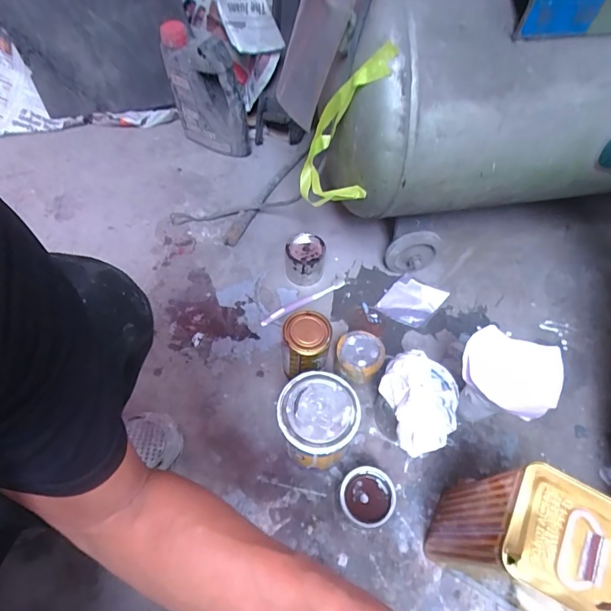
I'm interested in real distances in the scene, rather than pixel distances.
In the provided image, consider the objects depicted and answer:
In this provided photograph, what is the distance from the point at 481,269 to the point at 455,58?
47.3 cm

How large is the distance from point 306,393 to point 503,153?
408mm

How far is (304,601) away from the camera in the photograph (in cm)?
26.9

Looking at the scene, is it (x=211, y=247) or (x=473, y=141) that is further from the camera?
(x=211, y=247)

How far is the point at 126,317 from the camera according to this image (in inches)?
12.77

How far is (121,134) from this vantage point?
1.049 meters

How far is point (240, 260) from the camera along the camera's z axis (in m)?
0.830

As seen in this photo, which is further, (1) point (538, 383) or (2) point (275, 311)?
(2) point (275, 311)

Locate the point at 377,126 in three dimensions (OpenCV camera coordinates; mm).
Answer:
(89, -222, 502)

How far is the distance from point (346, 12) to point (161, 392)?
2.003 feet

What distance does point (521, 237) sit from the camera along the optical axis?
0.875 meters

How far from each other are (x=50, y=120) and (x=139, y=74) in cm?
28.8

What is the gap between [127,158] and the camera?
1.009 meters

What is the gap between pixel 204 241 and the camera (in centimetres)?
85.8

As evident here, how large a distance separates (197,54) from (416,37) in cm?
52.6

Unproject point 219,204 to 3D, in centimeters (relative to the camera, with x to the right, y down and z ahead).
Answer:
(-19.4, -22.7, 91.3)

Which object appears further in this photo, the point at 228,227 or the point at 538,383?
the point at 228,227

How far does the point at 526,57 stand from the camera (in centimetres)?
46.1

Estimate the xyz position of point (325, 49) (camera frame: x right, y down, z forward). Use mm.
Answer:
(25, -313, 495)

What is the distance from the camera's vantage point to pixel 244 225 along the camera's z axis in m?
0.858

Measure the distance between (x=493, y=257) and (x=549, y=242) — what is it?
138 millimetres

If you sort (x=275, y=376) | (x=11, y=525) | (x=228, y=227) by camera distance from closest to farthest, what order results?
(x=11, y=525)
(x=275, y=376)
(x=228, y=227)

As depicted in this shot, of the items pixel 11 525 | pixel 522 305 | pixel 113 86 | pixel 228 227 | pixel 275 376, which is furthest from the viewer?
pixel 113 86
